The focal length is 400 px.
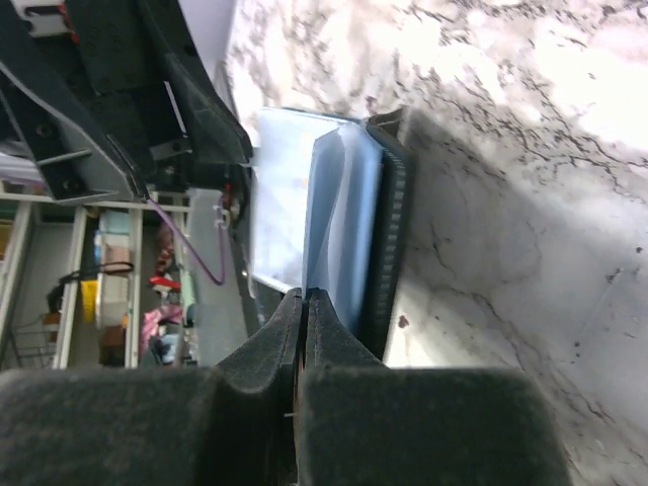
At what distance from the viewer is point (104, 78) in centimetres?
22.3

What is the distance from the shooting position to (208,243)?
810 mm

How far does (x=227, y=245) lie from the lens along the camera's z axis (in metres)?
0.654

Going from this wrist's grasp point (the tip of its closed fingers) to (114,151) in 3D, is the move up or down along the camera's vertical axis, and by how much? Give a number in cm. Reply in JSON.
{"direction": "up", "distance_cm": 6.2}

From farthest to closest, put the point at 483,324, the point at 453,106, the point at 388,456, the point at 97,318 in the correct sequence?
the point at 97,318, the point at 453,106, the point at 483,324, the point at 388,456

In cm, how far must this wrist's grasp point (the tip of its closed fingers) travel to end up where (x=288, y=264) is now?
6.7

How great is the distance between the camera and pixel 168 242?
3.012 meters

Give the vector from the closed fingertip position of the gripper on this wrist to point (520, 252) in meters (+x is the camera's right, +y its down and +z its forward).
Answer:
(0.088, -0.017, 0.019)

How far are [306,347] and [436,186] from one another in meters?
0.151

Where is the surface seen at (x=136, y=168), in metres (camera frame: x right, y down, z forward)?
(-0.087, -0.035, 0.180)

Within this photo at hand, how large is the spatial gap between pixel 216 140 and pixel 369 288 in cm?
12.9

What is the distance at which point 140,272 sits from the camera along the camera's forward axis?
250.6 centimetres

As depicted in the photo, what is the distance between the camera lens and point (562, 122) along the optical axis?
153mm

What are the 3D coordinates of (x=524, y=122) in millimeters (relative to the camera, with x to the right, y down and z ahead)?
(84, -53, 168)

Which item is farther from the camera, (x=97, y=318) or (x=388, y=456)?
(x=97, y=318)

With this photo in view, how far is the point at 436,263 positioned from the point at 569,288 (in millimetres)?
73

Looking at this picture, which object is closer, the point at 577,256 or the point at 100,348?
the point at 577,256

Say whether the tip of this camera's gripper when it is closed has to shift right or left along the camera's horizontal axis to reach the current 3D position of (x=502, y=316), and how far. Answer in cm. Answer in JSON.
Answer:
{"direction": "right", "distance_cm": 8.4}

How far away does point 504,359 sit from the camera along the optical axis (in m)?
0.174

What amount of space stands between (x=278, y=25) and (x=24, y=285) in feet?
8.430

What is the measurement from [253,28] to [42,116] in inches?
16.89

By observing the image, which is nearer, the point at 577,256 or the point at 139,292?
the point at 577,256

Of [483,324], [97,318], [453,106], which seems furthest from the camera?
[97,318]

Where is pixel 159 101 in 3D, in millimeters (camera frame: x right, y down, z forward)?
(-106, -91, 249)

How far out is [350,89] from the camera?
30.4 cm

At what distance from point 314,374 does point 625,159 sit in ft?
0.487

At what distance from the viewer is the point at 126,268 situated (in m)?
2.437
